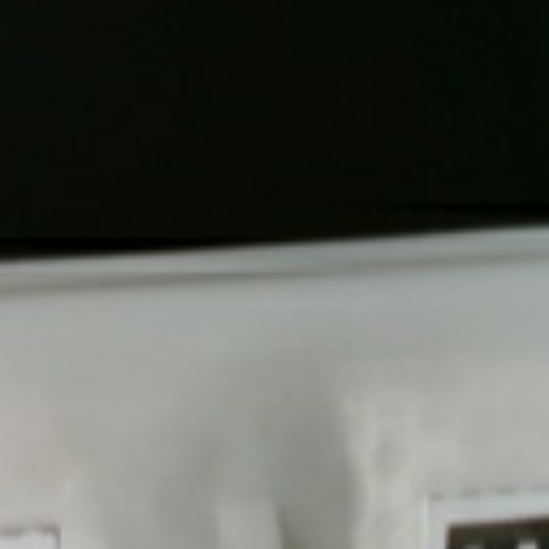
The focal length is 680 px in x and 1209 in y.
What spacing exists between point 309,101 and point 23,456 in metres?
0.058

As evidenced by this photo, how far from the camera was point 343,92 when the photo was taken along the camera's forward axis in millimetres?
117

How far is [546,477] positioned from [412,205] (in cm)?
3.5

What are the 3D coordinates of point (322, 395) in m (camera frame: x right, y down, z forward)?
(0.008, 0.011, 0.113)

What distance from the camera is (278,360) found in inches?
4.37

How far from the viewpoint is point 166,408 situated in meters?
0.110

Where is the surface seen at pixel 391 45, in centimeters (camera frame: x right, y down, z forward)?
(1.9, -2.1, 11.7)

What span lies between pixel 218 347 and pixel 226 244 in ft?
0.042

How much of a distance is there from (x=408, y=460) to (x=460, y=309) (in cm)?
1.6

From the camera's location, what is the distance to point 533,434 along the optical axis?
0.392 ft

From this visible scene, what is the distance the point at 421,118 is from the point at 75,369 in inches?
2.46

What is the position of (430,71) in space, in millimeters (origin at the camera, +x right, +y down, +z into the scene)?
(26, -19, 119)

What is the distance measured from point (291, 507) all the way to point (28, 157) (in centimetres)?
5.5

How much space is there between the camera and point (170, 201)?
0.377ft

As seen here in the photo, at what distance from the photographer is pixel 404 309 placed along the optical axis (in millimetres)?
113

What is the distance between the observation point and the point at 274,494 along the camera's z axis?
0.114 meters

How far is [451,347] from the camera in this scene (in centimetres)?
11.5

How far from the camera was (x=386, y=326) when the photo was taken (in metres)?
0.113
